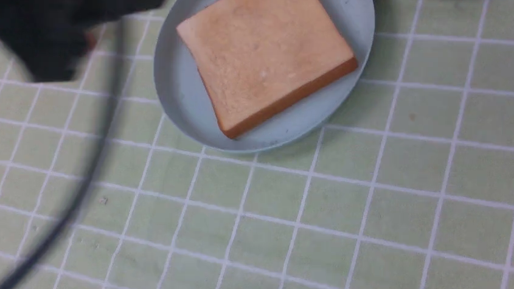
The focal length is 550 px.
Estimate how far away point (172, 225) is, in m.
0.449
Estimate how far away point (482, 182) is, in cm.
37.4
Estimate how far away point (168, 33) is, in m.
0.485
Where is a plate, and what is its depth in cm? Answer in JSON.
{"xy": [181, 91], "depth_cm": 47.7}
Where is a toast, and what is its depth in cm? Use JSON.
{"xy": [270, 50], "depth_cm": 43.7}
